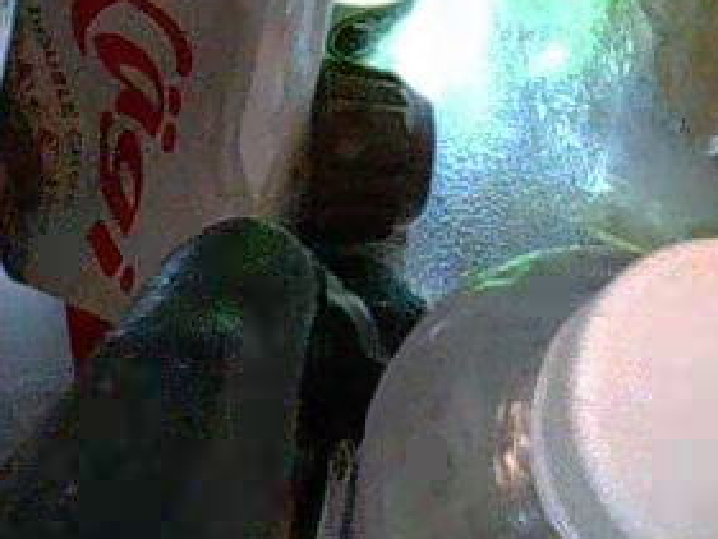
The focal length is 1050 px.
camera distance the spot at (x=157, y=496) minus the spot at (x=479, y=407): -3.0 cm
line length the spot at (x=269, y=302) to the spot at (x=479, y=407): 2.2 cm
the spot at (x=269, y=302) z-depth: 8.8 cm
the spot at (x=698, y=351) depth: 7.4 cm
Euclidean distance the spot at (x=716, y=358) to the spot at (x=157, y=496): 3.9 cm
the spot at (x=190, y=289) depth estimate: 8.7 cm
